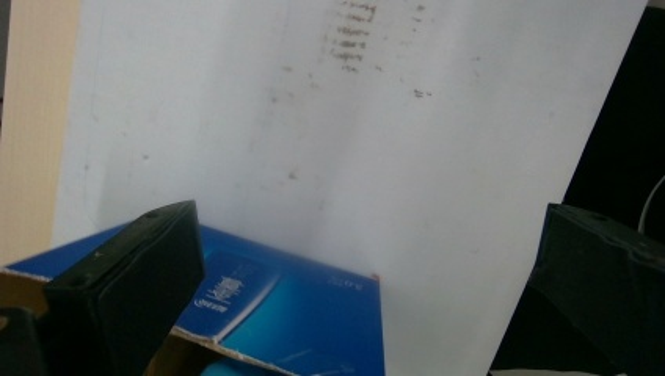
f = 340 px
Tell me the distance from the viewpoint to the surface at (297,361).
Roughly 20.5 cm.

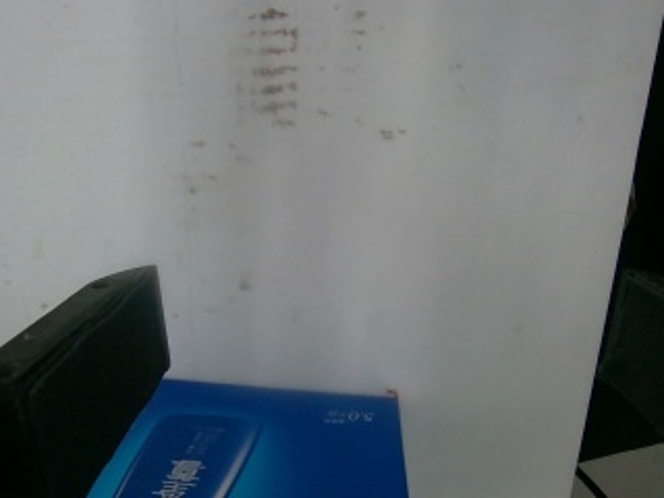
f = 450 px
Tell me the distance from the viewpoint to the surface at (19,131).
Roughly 31.3 cm.

